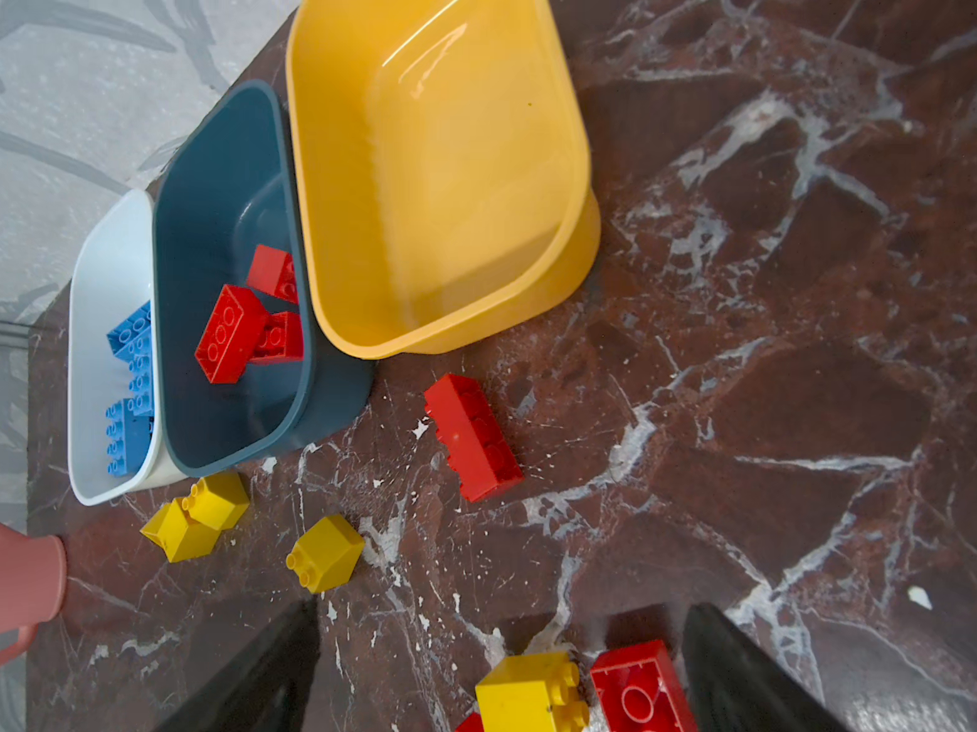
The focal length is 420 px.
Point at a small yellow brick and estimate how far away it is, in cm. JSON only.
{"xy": [323, 557], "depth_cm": 27.5}
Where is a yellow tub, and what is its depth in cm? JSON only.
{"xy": [441, 147], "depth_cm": 28.6}
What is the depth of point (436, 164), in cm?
28.7
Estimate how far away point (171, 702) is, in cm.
38.5
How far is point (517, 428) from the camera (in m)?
0.24
